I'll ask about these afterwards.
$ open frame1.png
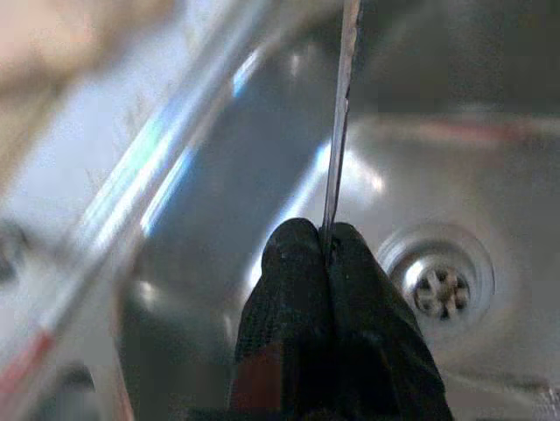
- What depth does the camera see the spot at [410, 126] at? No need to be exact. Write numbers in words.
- three hundred seventy-five millimetres
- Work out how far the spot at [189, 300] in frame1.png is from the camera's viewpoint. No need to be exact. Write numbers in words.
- three hundred sixty-two millimetres
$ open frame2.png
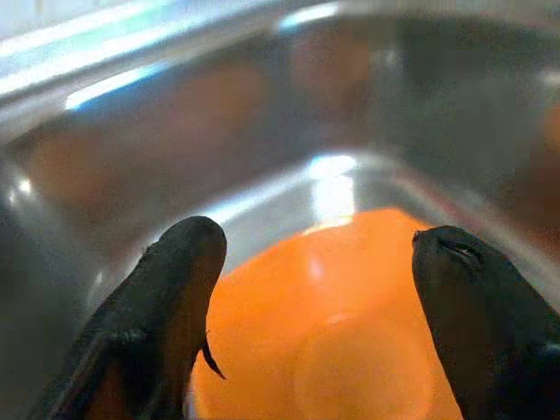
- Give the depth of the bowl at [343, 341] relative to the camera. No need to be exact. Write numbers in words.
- two hundred seventy-five millimetres
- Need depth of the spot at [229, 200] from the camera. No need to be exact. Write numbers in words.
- three hundred forty-seven millimetres
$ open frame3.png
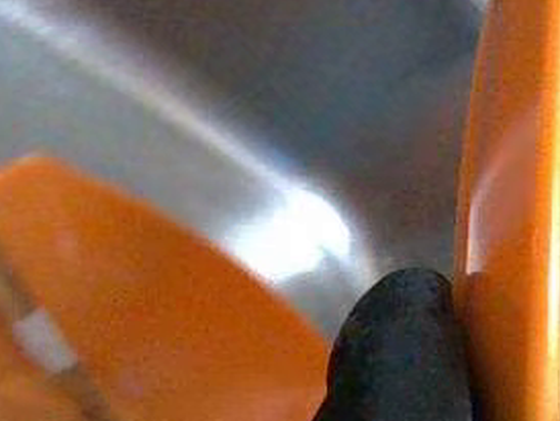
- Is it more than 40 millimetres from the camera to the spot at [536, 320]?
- yes
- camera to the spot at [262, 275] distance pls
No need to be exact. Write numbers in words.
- four hundred twenty-three millimetres
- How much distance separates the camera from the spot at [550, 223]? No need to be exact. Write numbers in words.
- sixty-nine millimetres
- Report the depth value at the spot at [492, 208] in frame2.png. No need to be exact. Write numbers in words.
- two hundred ninety millimetres
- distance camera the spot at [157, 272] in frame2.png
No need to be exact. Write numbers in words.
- seventy millimetres
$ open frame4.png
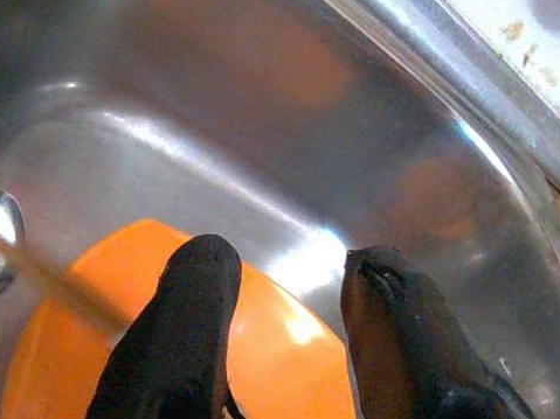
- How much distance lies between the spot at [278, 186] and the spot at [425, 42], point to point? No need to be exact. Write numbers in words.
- one hundred forty-seven millimetres
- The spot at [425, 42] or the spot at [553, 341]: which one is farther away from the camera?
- the spot at [425, 42]
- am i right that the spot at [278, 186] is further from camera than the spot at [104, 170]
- yes
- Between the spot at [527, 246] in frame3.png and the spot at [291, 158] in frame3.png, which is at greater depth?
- the spot at [291, 158] in frame3.png
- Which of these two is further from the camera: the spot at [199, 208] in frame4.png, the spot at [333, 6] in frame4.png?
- the spot at [199, 208] in frame4.png
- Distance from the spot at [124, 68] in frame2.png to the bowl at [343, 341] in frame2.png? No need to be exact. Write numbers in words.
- two hundred sixty-nine millimetres
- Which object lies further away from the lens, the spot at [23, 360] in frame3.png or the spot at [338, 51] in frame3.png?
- the spot at [338, 51] in frame3.png
